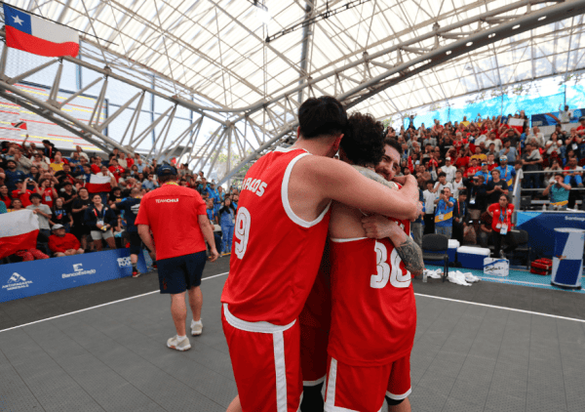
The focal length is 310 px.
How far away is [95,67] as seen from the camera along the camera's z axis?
12.7m

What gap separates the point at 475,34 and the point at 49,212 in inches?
477

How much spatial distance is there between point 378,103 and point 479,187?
73.5 feet

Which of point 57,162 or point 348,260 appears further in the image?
point 57,162

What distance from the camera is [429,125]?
2503 cm

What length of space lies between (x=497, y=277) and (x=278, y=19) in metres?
14.7

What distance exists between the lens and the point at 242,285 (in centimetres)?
136

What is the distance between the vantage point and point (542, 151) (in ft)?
32.8

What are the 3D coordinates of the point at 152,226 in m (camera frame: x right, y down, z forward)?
(-1.43, 0.20, 3.20)

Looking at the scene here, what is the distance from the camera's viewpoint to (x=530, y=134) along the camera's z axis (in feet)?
35.2

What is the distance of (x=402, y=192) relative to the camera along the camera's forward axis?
56.0 inches

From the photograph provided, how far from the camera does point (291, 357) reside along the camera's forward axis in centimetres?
132

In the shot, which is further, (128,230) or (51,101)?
(51,101)

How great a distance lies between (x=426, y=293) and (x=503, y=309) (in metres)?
1.12

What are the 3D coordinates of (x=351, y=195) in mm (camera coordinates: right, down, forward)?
(223, -39, 1184)

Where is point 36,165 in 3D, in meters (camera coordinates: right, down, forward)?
(-6.82, -1.08, 8.34)

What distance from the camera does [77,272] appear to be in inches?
238

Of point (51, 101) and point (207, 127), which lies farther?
point (207, 127)

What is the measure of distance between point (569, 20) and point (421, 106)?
10665 millimetres

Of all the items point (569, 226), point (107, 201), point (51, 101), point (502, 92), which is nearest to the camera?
point (569, 226)

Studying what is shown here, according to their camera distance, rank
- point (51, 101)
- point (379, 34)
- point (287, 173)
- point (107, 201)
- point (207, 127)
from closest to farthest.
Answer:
point (287, 173), point (107, 201), point (51, 101), point (379, 34), point (207, 127)

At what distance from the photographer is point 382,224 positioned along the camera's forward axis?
1.27 metres

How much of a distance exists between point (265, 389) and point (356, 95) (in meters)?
12.9
